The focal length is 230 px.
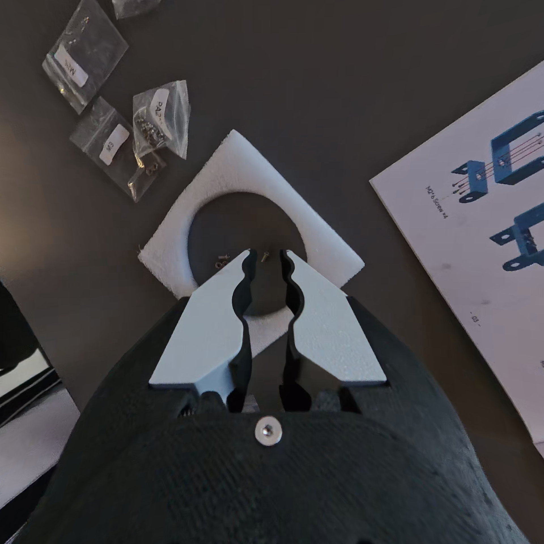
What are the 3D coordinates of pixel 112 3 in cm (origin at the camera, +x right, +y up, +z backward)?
(-10.4, 17.4, -14.8)

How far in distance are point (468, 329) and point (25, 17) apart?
368 mm

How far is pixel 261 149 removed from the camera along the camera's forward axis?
149 mm

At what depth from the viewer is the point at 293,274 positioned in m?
0.108

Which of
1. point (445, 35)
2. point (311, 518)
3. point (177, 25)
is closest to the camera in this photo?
point (311, 518)

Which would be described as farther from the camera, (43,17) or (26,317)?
(26,317)

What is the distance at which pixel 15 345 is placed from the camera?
1.234m

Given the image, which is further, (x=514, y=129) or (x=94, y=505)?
(x=514, y=129)

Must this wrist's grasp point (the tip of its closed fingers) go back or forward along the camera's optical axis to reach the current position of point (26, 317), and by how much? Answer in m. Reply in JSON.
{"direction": "forward", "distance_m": 0.081}

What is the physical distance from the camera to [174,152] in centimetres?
15.5

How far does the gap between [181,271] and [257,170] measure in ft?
0.299

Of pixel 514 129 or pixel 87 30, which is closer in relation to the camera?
pixel 514 129

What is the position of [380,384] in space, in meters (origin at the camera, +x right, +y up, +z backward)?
(0.030, -0.031, -0.064)

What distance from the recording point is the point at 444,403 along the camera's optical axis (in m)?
0.059

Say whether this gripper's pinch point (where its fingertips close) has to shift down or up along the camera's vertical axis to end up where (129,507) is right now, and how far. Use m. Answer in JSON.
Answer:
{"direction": "down", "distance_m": 0.055}

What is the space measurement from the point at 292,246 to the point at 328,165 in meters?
0.055

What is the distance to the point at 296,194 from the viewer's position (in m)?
0.139

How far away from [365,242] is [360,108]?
7.8 centimetres

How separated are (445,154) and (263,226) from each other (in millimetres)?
114

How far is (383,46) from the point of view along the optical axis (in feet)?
0.407

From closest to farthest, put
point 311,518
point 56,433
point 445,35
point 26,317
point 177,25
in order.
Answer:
point 311,518, point 445,35, point 177,25, point 26,317, point 56,433

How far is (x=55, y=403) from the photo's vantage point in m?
0.519

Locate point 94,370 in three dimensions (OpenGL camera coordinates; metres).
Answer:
(-0.178, -0.099, -0.229)

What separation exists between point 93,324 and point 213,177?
7.26 inches

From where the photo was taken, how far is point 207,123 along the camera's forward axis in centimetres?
15.3

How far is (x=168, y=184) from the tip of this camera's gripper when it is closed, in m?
0.092

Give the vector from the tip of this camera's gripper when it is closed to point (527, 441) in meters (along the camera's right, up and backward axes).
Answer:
(0.174, -0.127, -0.001)
